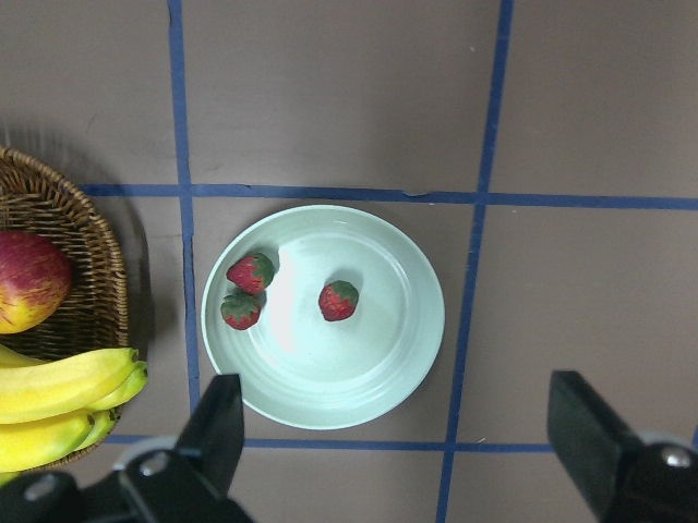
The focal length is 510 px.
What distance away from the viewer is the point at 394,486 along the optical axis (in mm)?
497

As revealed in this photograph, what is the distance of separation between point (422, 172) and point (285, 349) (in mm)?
190

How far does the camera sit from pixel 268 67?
376 mm

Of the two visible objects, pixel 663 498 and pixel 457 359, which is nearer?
pixel 663 498

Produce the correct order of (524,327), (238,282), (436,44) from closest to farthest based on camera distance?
(436,44) < (238,282) < (524,327)

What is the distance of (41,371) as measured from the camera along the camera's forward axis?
1.148 feet

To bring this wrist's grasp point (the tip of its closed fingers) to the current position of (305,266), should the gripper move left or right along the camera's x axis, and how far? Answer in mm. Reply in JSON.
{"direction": "left", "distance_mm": 54}

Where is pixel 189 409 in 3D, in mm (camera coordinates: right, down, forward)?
(-154, 136, 466)

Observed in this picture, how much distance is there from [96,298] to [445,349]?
0.298 m

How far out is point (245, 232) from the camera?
1.277 feet

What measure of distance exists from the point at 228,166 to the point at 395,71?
14.6 centimetres

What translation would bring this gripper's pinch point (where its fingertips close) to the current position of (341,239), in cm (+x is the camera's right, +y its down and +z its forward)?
(-2.4, -5.5, 25.1)

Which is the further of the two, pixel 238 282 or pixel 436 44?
pixel 238 282

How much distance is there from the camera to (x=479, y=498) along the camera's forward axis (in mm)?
503

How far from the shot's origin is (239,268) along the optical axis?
39.8 cm

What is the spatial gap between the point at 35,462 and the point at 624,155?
0.502 metres

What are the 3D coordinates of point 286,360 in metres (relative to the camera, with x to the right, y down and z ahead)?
(-0.062, 0.087, 0.445)

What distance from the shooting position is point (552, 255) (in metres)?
0.426

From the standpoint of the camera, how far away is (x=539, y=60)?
1.241ft

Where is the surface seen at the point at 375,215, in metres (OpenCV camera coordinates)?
(0.015, -0.036, 0.413)

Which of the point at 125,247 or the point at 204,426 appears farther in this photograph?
the point at 125,247

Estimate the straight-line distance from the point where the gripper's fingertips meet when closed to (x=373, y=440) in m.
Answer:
0.347

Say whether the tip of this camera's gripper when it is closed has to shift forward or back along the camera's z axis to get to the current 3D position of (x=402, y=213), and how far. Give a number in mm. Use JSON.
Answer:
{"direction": "forward", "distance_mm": 254}

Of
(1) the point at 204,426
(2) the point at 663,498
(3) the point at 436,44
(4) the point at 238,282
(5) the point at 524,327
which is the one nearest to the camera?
(2) the point at 663,498

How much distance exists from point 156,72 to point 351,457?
373 millimetres

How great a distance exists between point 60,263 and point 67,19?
0.580ft

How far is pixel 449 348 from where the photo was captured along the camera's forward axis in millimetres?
452
